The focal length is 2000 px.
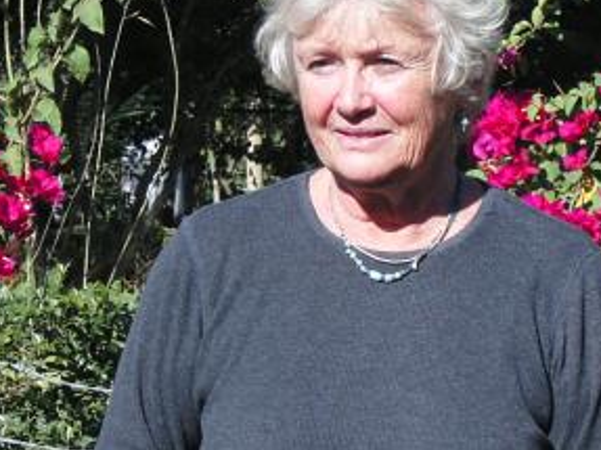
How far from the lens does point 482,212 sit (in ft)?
6.98

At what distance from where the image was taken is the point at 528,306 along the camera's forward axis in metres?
2.04

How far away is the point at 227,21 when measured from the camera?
35.8ft

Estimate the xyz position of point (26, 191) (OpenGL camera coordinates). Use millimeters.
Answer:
(-810, 97, -6015)

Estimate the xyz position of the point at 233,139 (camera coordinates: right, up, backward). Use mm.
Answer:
(-429, 551, -13001)

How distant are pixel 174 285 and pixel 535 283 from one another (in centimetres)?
37

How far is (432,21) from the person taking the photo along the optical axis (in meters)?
2.04

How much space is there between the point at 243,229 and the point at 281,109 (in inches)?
398

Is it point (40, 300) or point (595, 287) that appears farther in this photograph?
point (40, 300)

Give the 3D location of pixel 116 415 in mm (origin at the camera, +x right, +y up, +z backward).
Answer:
(-190, -197, -2079)

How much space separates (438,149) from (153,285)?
330 mm

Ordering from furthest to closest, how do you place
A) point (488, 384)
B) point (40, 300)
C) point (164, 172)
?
point (164, 172) → point (40, 300) → point (488, 384)

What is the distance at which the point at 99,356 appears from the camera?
5.29 meters

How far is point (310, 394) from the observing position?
6.57 ft

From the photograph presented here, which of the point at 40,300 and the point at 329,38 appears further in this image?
the point at 40,300

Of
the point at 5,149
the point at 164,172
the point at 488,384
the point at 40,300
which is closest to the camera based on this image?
the point at 488,384

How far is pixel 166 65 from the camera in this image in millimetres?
10652

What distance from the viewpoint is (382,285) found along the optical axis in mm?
2064

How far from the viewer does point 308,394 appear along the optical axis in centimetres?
200

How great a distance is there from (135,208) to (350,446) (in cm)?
812

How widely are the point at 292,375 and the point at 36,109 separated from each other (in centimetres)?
488

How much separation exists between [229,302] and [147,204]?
7250mm

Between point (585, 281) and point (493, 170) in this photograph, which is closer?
point (585, 281)
